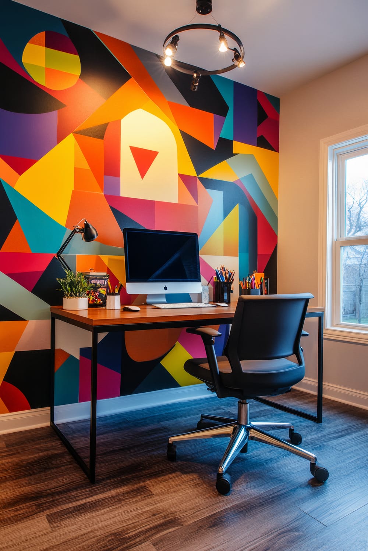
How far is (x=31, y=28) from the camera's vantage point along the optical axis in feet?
7.52

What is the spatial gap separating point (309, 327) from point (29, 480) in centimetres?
236

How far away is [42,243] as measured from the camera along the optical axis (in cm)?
232

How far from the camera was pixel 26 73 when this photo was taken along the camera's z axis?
7.45ft

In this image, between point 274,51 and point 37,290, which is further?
point 274,51

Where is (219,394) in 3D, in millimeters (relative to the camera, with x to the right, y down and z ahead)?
(167, 565, 1744)

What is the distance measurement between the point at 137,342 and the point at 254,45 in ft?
7.65

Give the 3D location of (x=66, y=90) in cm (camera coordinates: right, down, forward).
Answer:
(-77, -121, 241)

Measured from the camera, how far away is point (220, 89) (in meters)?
3.13

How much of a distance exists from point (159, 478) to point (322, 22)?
2.91 metres

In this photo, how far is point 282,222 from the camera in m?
3.48

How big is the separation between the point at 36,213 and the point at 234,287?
1712 millimetres

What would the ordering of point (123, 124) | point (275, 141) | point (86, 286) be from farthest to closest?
point (275, 141)
point (123, 124)
point (86, 286)

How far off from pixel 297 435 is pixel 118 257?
1592mm

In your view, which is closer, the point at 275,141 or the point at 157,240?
the point at 157,240

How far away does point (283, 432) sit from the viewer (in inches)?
89.4

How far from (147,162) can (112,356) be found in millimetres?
1432

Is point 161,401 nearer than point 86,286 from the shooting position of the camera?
No

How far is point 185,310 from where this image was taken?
2.05 m

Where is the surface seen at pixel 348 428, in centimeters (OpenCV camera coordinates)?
(104, 97, 231)

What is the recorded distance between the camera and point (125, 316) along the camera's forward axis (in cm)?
174

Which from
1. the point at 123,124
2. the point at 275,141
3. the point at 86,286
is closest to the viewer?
the point at 86,286

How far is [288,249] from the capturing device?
3400mm
